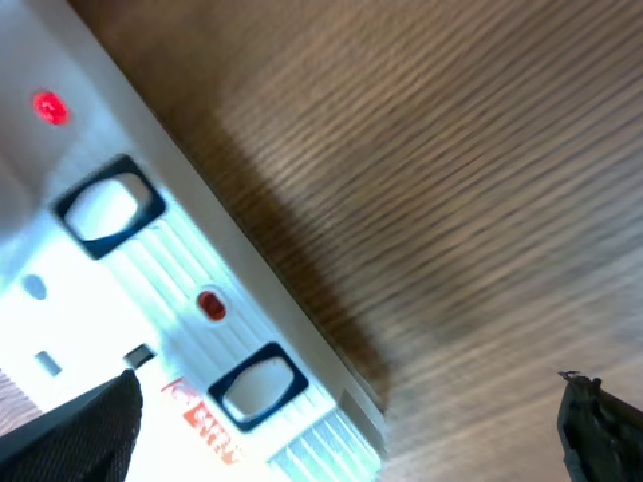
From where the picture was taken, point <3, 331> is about 10.9 cm away.
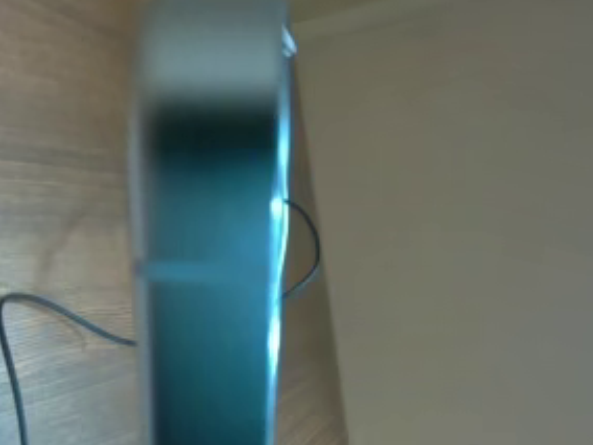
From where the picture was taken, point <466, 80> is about 90.8 cm away.
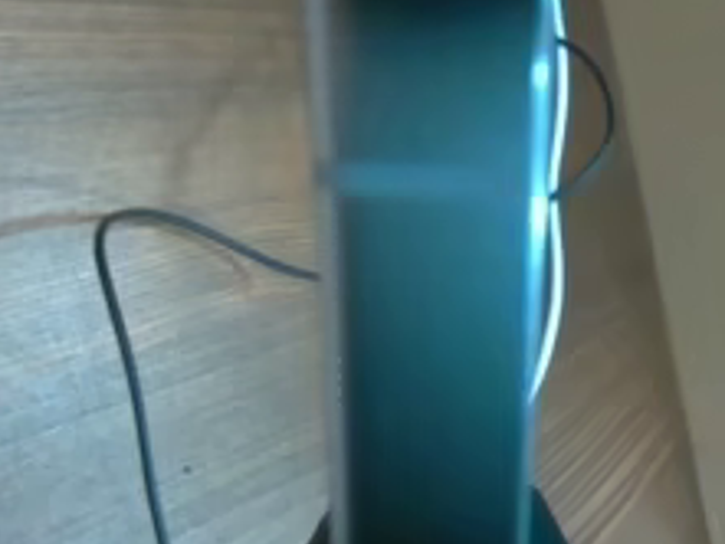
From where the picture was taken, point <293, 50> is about 57.3 cm away.
